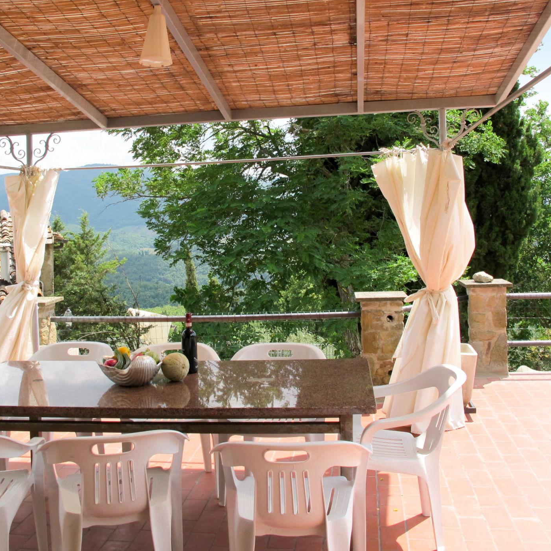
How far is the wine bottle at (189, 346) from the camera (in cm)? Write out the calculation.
Edges: (188, 312), (189, 373)
Actual span: about 30.7 cm
Apparent span = sqrt((189 - 188)^2 + (373 - 312)^2) = 61 px
Focal length: about 680 px
Depth = focal length * actual span / apparent span = 680 * 30.7 / 61 = 342.2 cm
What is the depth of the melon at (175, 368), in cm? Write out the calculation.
Edges: (175, 351), (175, 381)
Actual span: about 14.0 cm
Apparent span = 381 - 351 = 30 px
Depth = focal length * actual span / apparent span = 680 * 14.0 / 30 = 317.3 cm
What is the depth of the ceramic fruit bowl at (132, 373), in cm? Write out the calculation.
Edges: (100, 369), (160, 366)
Actual span: about 27.3 cm
Apparent span = sqrt((160 - 100)^2 + (369 - 366)^2) = 60 px
Depth = focal length * actual span / apparent span = 680 * 27.3 / 60 = 309.4 cm
